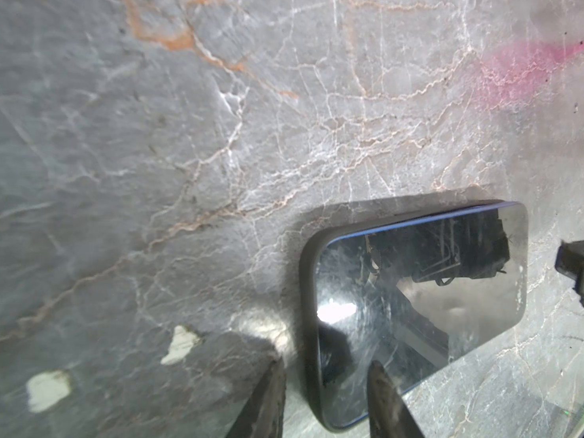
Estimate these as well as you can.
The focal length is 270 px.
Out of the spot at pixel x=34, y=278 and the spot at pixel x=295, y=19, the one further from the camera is the spot at pixel x=295, y=19.
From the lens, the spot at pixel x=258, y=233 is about ninety-four millimetres away.
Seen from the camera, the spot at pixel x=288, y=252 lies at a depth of ninety-nine millimetres.
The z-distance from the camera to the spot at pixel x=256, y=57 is ninety-two millimetres.
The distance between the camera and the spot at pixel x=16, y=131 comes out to seventy millimetres.
